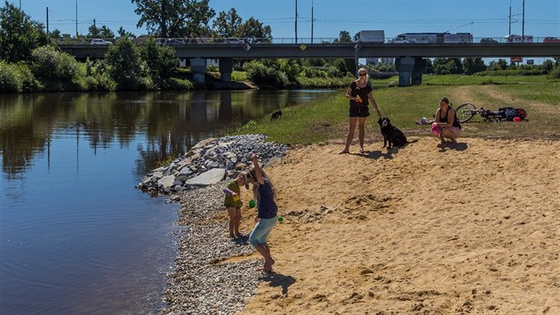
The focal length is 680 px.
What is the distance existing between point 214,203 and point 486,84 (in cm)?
5811

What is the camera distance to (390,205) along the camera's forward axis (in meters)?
13.9

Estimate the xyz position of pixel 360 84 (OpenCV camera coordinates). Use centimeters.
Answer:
(210, -189, 1780)

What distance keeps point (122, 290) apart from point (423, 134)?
1174 cm

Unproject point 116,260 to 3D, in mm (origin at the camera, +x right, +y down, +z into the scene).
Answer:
(-3129, 1969, 13094)

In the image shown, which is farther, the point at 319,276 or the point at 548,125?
the point at 548,125

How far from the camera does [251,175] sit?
11039 mm

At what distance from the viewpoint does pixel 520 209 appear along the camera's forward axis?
1181 cm

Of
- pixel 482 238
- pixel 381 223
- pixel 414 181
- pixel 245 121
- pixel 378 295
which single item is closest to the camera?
pixel 378 295

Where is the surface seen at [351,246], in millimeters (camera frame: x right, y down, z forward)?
(1224, 1529, 11680)

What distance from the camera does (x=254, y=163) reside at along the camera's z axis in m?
10.6

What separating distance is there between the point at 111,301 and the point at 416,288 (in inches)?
193

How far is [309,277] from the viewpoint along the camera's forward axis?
10.4 meters

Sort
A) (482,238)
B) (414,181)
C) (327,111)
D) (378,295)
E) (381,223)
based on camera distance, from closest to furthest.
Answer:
(378,295)
(482,238)
(381,223)
(414,181)
(327,111)

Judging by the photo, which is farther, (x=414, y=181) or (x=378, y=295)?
(x=414, y=181)

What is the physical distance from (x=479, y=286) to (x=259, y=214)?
373 cm

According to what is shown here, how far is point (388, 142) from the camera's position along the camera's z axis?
18141 millimetres

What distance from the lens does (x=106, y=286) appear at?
11594 millimetres

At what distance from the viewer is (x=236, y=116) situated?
47.2 metres

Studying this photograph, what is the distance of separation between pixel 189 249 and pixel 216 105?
47.8 m

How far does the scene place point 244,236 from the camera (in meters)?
13.8

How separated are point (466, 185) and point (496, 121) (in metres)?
9.78
